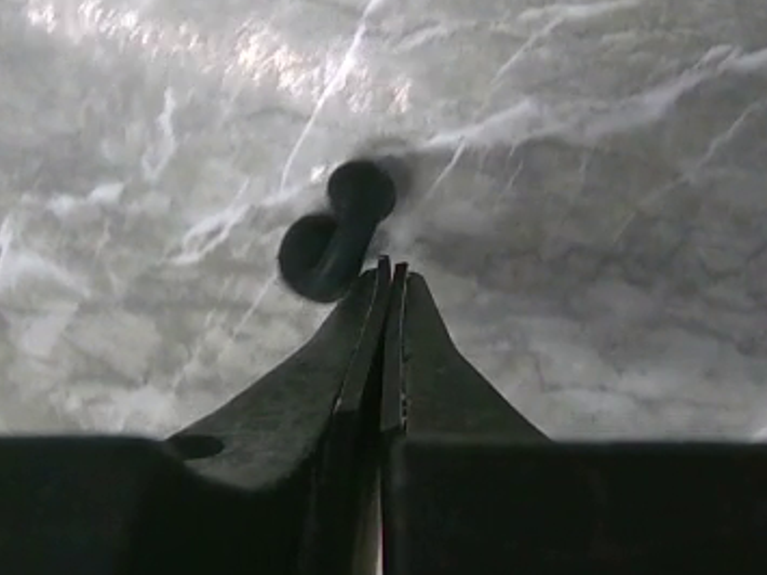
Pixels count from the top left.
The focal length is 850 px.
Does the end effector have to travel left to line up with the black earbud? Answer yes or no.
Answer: yes
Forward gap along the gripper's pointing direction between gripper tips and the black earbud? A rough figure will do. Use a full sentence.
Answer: Measured along the approach axis, the fingertips are short of the black earbud by 12 mm.
